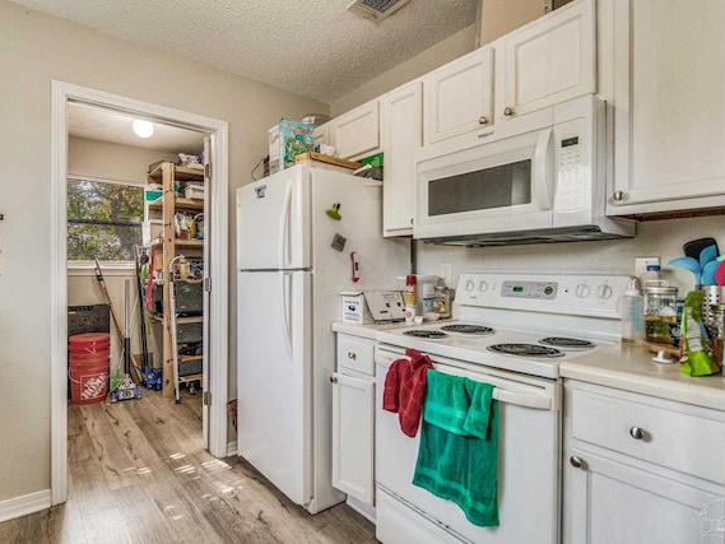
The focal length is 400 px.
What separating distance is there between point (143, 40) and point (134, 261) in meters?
2.78

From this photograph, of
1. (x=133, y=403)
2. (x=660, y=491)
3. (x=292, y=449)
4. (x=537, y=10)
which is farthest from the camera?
(x=133, y=403)

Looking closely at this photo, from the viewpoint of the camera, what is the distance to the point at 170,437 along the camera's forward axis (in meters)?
2.87

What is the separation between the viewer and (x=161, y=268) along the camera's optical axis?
4.00m

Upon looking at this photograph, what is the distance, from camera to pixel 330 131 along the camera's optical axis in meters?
2.60

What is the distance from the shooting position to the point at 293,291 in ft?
6.55

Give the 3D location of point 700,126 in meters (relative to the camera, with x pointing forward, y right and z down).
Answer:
(1.19, 1.00, -0.43)

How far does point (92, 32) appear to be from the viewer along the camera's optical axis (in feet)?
7.27

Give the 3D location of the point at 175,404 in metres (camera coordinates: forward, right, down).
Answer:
(3.56, -1.67, 1.18)

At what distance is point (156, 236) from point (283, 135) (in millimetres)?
2526

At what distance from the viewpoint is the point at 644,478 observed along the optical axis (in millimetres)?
1006

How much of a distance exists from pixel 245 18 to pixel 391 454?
229 centimetres

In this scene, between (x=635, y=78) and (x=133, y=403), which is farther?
(x=133, y=403)

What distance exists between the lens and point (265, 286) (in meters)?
2.22

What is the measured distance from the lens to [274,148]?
2.37 metres

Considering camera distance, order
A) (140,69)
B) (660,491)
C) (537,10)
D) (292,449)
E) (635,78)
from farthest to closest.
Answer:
(140,69), (292,449), (537,10), (635,78), (660,491)

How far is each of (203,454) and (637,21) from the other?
10.2 feet

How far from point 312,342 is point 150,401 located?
248 centimetres

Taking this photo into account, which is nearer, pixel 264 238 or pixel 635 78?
pixel 635 78

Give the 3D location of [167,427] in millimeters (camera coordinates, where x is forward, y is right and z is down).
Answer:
(3055, -1491, 1188)

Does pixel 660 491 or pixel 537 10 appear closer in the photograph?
pixel 660 491

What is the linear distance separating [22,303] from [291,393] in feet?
4.67

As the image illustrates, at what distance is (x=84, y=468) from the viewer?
2.42 m
